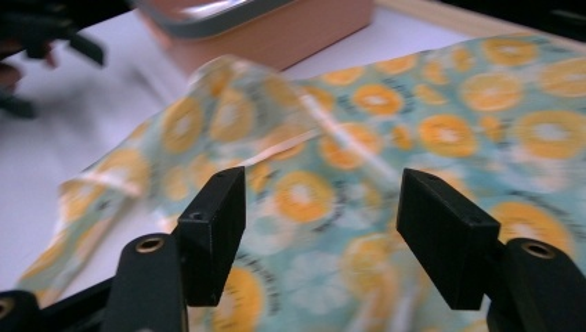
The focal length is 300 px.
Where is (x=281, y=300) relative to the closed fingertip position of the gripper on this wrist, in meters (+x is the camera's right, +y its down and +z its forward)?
(-0.016, 0.077, 0.073)

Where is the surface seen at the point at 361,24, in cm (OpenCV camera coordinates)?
(8.5, -17.5, 36.9)

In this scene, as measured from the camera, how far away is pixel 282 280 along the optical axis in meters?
0.19

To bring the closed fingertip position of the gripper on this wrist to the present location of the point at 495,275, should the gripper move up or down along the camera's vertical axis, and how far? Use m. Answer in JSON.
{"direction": "down", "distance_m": 0.019}

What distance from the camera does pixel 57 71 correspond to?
0.40 m

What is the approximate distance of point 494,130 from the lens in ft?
0.81

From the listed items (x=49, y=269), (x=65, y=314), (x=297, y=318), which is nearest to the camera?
(x=65, y=314)

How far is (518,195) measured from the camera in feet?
0.69

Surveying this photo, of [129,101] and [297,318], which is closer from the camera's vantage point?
[297,318]

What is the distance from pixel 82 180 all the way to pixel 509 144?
1.093ft

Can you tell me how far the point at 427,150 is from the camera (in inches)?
9.64

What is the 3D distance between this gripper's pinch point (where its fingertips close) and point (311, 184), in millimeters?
123

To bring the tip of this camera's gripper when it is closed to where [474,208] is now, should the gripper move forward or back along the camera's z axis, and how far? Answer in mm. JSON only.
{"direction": "back", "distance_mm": 34}

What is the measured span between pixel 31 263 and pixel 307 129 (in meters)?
0.24

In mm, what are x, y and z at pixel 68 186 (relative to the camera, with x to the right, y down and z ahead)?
(-178, 16, 236)

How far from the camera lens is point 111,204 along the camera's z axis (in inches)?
9.33

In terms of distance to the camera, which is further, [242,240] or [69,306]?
[242,240]

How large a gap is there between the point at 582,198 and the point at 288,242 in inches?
7.60

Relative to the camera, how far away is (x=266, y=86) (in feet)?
0.83

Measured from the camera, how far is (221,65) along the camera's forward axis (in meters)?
0.24

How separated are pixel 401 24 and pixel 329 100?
0.18 meters

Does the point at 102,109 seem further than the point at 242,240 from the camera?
Yes

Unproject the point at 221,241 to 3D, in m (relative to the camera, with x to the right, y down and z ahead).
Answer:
(-0.019, 0.020, 0.080)

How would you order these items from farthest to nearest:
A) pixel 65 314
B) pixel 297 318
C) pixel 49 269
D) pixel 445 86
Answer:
pixel 445 86
pixel 49 269
pixel 297 318
pixel 65 314

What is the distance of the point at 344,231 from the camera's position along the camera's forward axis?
0.21 m

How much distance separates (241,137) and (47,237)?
174 mm

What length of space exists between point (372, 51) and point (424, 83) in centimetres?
8.3
